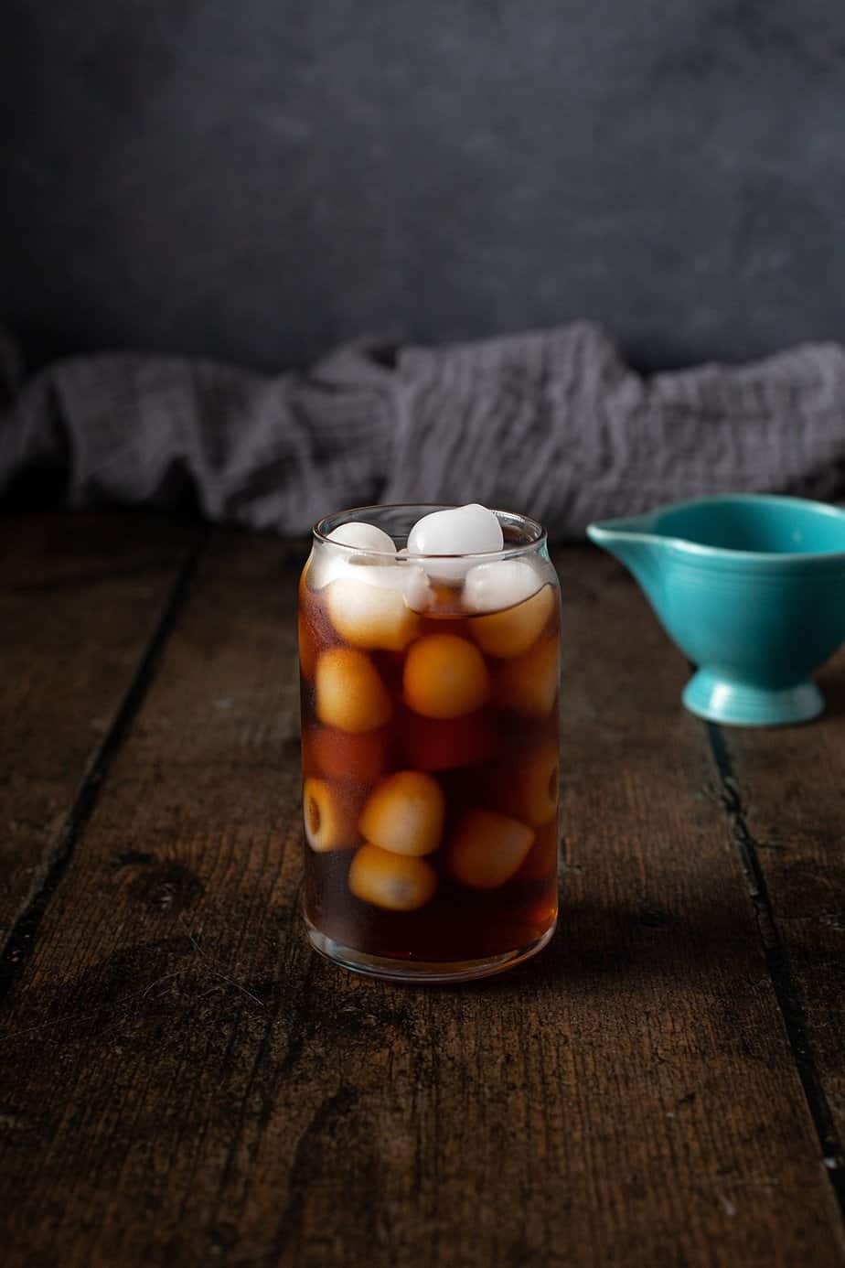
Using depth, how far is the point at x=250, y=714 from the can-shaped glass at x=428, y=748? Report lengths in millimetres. ~253 mm.
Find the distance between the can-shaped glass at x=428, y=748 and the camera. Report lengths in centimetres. ~60.9 cm.
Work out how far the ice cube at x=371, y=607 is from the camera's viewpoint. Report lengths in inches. ~23.8 in.
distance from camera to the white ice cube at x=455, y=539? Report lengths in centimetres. ~60.6 cm.
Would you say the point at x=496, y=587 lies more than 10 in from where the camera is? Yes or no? Yes.
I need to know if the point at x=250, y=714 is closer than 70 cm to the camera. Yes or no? No.
